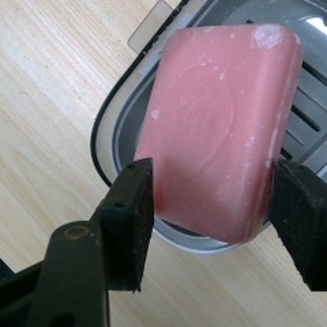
1. Tell me the distance from the viewpoint to point (33, 40).
18.1 cm
2. How far into the scene is point (55, 97), counting from the camera?
18.4 cm
3. If I'm looking through this camera, how far away is point (258, 304)?
18.5 cm
4. How far apart are point (251, 259) and point (124, 309) in real space, point to point?
9.4 cm
5. Please verify whether the lens is less than 8.7 cm from point (251, 259). (yes/no)
No
6. please estimate depth for point (124, 309)
20.6 cm
